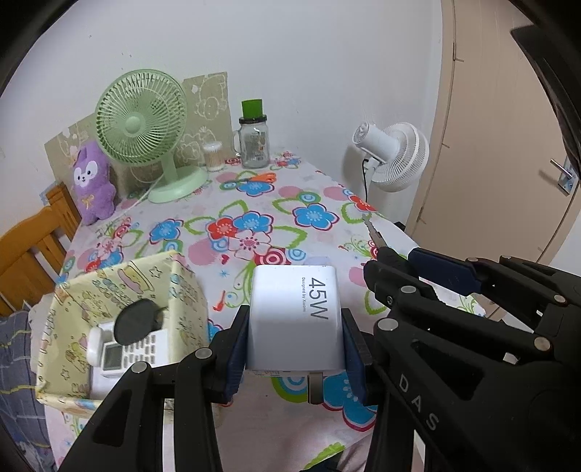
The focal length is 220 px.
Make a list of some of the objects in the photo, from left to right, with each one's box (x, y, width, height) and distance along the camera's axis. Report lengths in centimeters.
1. green desk fan: [96, 69, 111, 134], 28.3 cm
2. black round object: [114, 299, 49, 47], 20.1 cm
3. cotton swab container: [203, 141, 23, 31], 54.6 cm
4. orange scissors: [229, 172, 48, 12], 51.7 cm
5. glass jar: [232, 115, 38, 54], 49.8 cm
6. white fan: [353, 122, 76, 70], 66.7 cm

